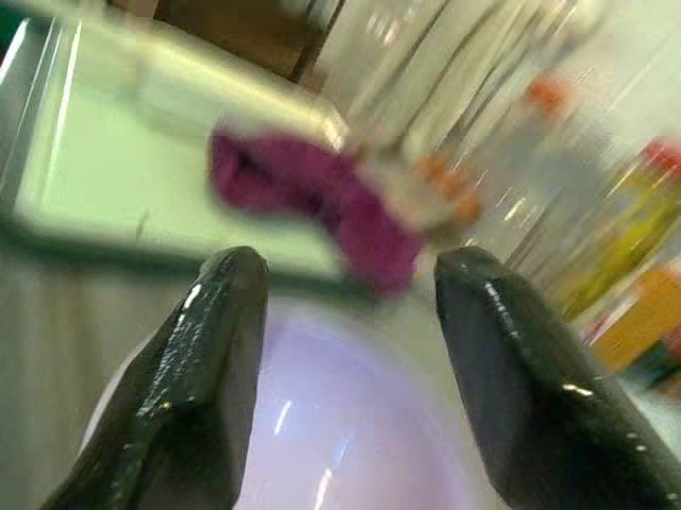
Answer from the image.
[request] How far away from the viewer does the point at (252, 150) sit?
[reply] 13.4 inches
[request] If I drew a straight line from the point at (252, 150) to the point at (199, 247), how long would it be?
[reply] 3.8 inches
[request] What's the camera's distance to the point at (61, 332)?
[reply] 8.5 inches
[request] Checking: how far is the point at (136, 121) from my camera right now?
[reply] 14.9 inches
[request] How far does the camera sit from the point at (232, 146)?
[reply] 13.3 inches
